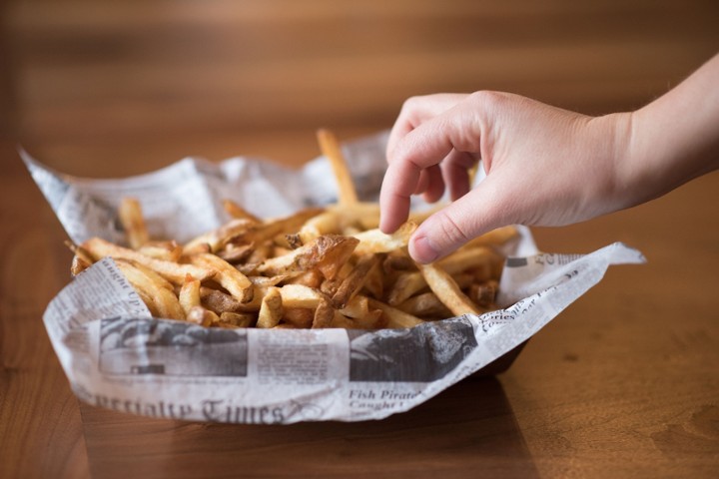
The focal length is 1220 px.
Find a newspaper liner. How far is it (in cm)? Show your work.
Location: (271, 357)
Opposite edges: (56, 297), (635, 262)
Apparent size = √((635 - 56)² + (297 - 262)²) = 580 px
Real size ≈ 26.0 cm
Depth = focal length · real size / apparent size = 1220 · 26.0 / 580 = 54.7 cm
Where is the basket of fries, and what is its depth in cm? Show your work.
Location: (285, 300)
Opposite edges: (60, 295), (639, 260)
Apparent size = √((639 - 60)² + (295 - 260)²) = 580 px
Real size ≈ 27.0 cm
Depth = focal length · real size / apparent size = 1220 · 27.0 / 580 = 56.8 cm
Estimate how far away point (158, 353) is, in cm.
53.0
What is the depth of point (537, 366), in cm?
63.9
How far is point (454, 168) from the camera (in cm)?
68.6
